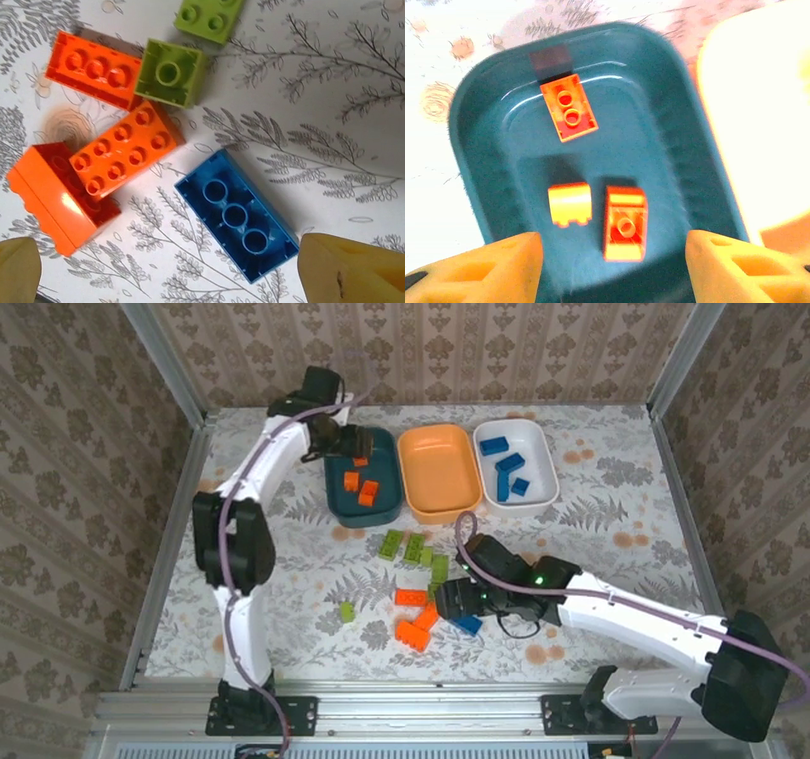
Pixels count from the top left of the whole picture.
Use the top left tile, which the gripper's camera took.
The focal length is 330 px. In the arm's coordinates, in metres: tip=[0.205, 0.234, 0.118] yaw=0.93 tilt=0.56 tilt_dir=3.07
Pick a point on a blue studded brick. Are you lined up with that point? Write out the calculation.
Blue studded brick: at (235, 214)
Spot straight below the gripper: (219, 195)
Gap right in the picture ≈ 0.009 m
Gap up in the picture ≈ -0.010 m
Picture right, in the arm's axes = (cos(yaw), sin(yaw)) = (cos(0.93), sin(0.93)) = (0.598, 0.802)
Picture up, in the arm's axes = (-sin(yaw), cos(yaw)) = (-0.802, 0.598)
Move = gap right × picture right + gap up × picture up = 0.009 × (0.598, 0.802) + (-0.010) × (-0.802, 0.598) = (0.013, 0.001) m
Target = tip + move = (0.205, 0.234) + (0.013, 0.001) = (0.218, 0.235) m
Distance to move = √(0.013² + 0.001²) = 0.013 m
Lined up (within 0.02 m)? 0.013 < 0.02, so yes
